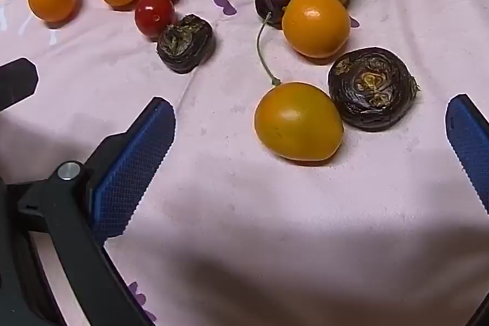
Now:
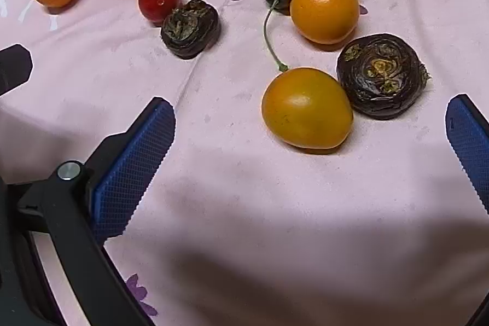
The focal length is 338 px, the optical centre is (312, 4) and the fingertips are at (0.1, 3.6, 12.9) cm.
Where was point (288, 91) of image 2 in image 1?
[279, 105]
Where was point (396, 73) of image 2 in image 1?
[386, 86]
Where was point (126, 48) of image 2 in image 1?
[123, 62]
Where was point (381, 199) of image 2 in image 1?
[372, 208]
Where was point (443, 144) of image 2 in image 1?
[437, 150]
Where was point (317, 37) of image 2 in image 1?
[309, 51]
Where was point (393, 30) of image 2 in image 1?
[383, 43]
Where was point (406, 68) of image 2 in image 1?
[395, 81]
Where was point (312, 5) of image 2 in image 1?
[303, 20]
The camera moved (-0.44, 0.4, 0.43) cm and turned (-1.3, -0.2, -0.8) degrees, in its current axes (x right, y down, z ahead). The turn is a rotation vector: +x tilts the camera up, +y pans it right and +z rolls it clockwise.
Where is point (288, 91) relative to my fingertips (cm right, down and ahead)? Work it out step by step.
Match in image 1: (279, 105)
Lens distortion: small
With the camera's turn undone = (279, 105) rotated by (1.3, 0.2, 0.8) degrees = (279, 96)
Shift in x = 279 - 288 = -9 px, too small to triangulate
Depth by eye: about 14.1 cm
Right of the camera = (x - centre x) * depth / focal length = (288 - 312) * 14.1 / 338 = -1.0 cm
Down from the camera = (y - centre y) * depth / focal length = (91 - 4) * 14.1 / 338 = 3.6 cm
From the fingertips = (right, down, depth) - fingertips = (-1.0, 3.6, 14.1) - (0.1, 3.6, 12.9) = (-1.1, 0.0, 1.2) cm
Is that point where the fingertips would close? maybe
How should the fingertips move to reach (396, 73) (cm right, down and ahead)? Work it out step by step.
Match in image 1: (386, 86)
Lens distortion: too large to triangulate
Depth by eye: about 15.7 cm
Right of the camera: about 4.1 cm
Down from the camera: about 3.3 cm
From the fingertips = (right, down, depth) - fingertips = (4.1, 3.3, 15.7) - (0.1, 3.6, 12.9) = (4.0, -0.3, 2.8) cm
Is that point where the fingertips would close? no
